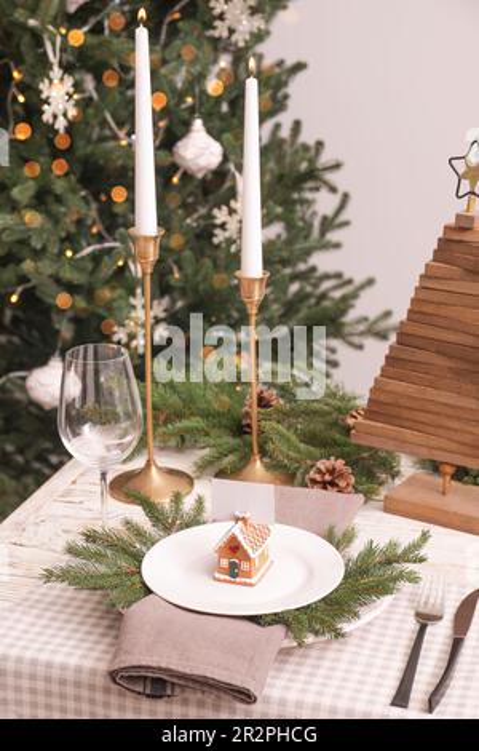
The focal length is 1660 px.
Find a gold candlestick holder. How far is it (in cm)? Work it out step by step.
Location: (149, 472)
Edge pixels: (146, 235), (155, 500)
Apparent span = √((155 − 146)² + (500 − 235)²) = 265 px
True span ≈ 30.6 cm
Distance from the camera = focal length × true span ÷ apparent span = 1660 × 30.6 ÷ 265 = 191.7 cm
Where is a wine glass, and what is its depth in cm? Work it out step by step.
Location: (99, 408)
Edge pixels: (96, 344), (104, 523)
Apparent span = √((104 − 96)² + (523 − 344)²) = 179 px
True span ≈ 18.8 cm
Distance from the camera = focal length × true span ÷ apparent span = 1660 × 18.8 ÷ 179 = 174.3 cm
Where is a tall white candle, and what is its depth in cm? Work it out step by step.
Location: (144, 136)
Edge pixels: (141, 8), (146, 234)
Apparent span = √((146 − 141)² + (234 − 8)²) = 226 px
True span ≈ 25.4 cm
Distance from the camera = focal length × true span ÷ apparent span = 1660 × 25.4 ÷ 226 = 186.6 cm
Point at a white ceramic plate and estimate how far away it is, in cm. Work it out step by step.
Location: (221, 598)
Edge pixels: (142, 572), (344, 572)
Apparent span = 344 − 142 = 202 px
True span ≈ 19.8 cm
Distance from the camera = focal length × true span ÷ apparent span = 1660 × 19.8 ÷ 202 = 162.7 cm
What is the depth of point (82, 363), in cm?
172.2
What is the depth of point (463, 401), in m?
1.833
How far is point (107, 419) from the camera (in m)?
1.748
